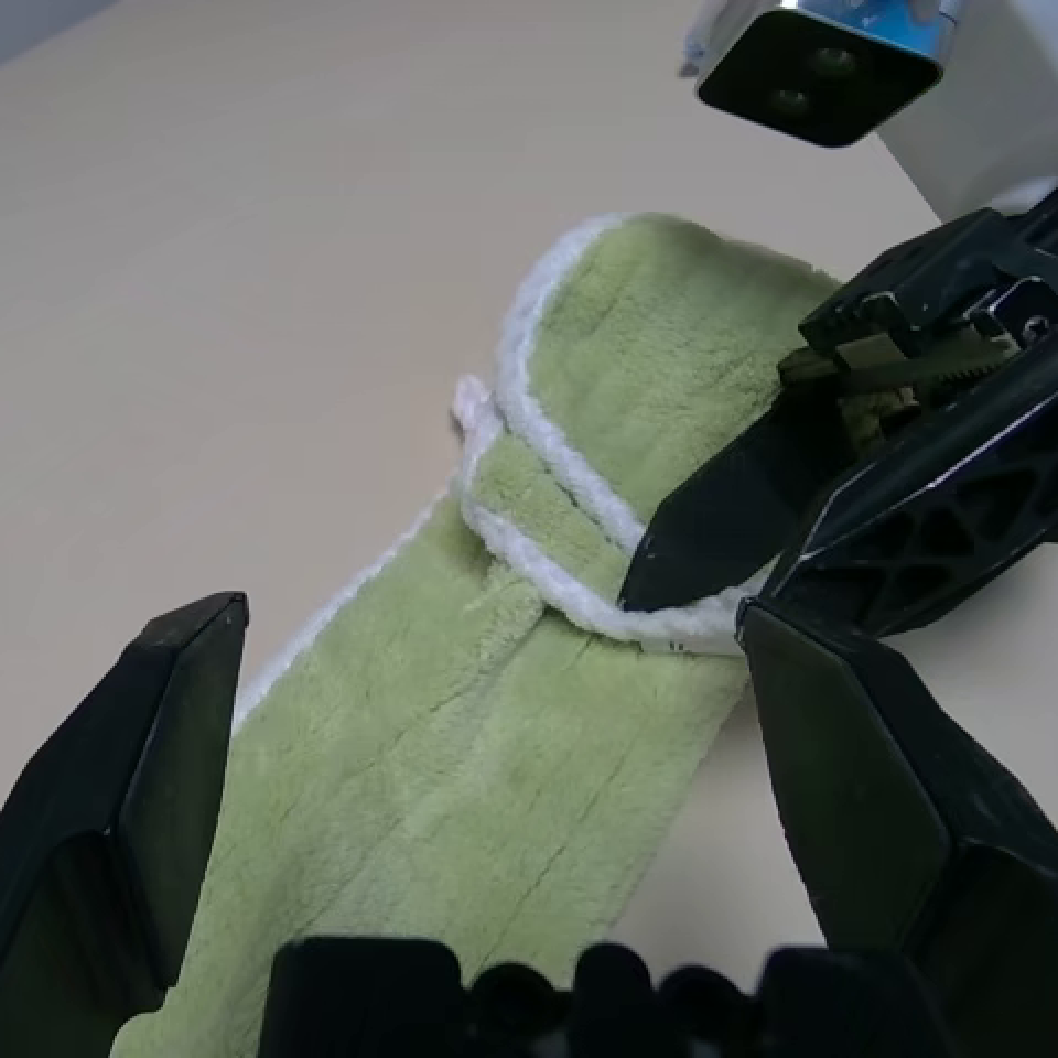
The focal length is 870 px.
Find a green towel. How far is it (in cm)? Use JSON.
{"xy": [466, 759], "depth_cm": 21.2}
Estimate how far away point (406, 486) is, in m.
0.29
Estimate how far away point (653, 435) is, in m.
0.24
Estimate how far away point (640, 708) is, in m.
0.21
